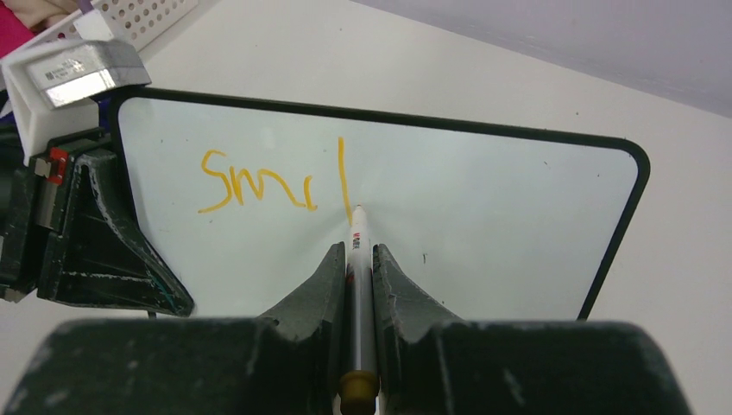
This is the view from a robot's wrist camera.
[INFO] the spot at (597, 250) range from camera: 21.9 centimeters.
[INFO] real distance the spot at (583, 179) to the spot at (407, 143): 9.9 centimeters.
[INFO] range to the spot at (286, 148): 21.3 centimeters.
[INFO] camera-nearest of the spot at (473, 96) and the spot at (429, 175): The spot at (429, 175).
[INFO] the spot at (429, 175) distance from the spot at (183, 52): 43.9 centimeters.
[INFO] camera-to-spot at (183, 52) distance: 49.4 centimeters.
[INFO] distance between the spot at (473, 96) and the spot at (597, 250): 30.9 centimeters.
